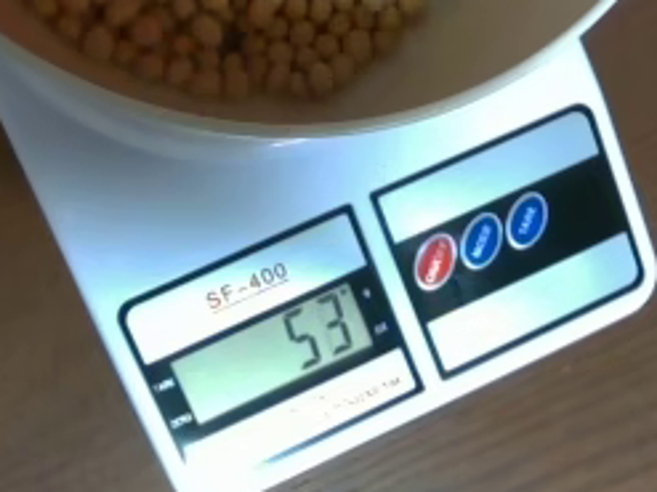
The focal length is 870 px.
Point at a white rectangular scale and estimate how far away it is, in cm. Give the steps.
Location: (328, 277)
Edges: (78, 282), (581, 51)
Apparent span = √((581 - 78)² + (282 - 51)²) = 554 px
Physical span ≈ 15.0 cm
Depth = focal length · physical span / apparent span = 870 · 15.0 / 554 = 23.6 cm
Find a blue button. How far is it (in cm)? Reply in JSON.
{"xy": [530, 216], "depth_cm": 24.0}
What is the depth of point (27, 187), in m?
0.239
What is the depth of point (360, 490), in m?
0.254
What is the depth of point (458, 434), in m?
0.258
